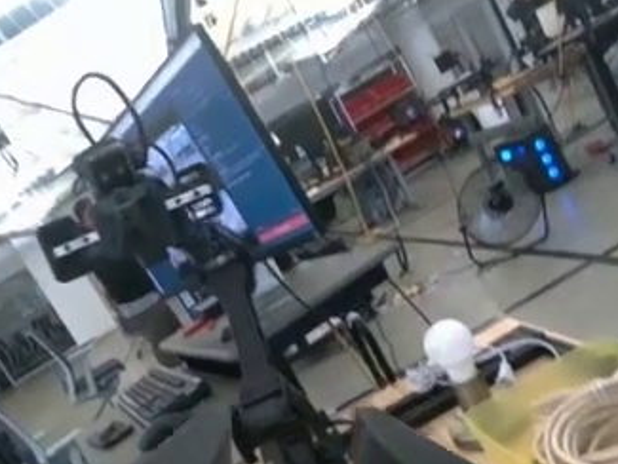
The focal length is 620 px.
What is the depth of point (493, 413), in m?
0.69
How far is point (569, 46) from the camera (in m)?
4.37
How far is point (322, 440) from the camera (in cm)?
88.2
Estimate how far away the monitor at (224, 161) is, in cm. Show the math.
Real size ≈ 39.7 cm
Opposite edges: (166, 63), (277, 251)
Apparent size = √((277 - 166)² + (251 - 63)²) = 218 px
Distance = focal length · real size / apparent size = 620 · 39.7 / 218 = 112.9 cm
